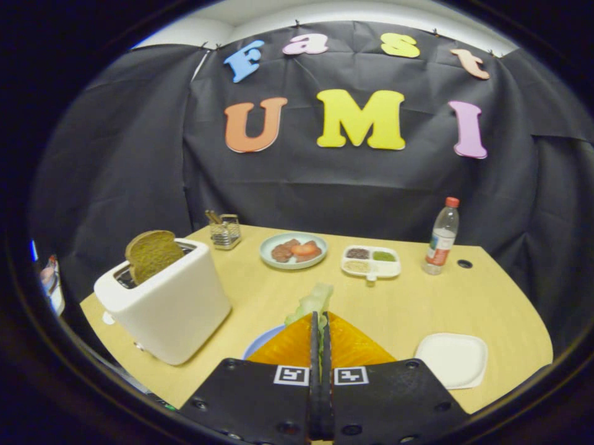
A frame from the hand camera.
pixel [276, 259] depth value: 55.8 cm
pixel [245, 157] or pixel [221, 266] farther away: pixel [245, 157]
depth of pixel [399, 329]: 28.1 cm
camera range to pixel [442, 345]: 20.5 cm
